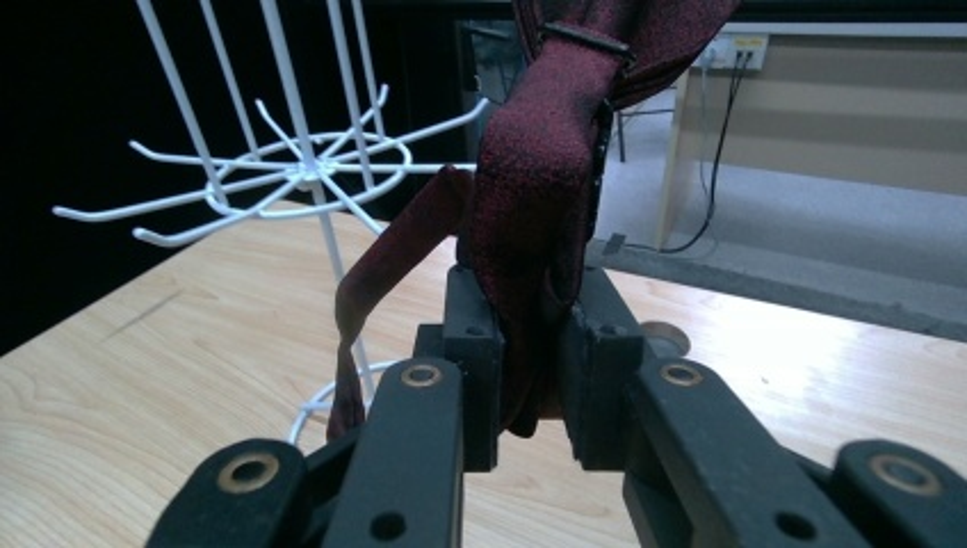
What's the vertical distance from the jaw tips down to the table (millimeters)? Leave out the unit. 224
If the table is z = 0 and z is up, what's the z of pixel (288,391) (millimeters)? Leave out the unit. 0
